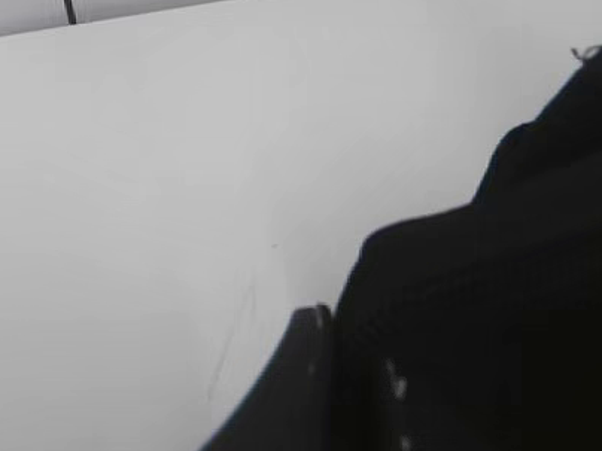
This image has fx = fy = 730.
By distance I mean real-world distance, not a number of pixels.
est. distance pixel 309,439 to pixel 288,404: 8 millimetres
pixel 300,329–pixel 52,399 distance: 232 millimetres
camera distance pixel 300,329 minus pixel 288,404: 21 millimetres
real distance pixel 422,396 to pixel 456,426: 7 millimetres
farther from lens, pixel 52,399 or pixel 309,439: pixel 52,399
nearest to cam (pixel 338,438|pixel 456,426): pixel 456,426
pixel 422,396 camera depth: 90 millimetres
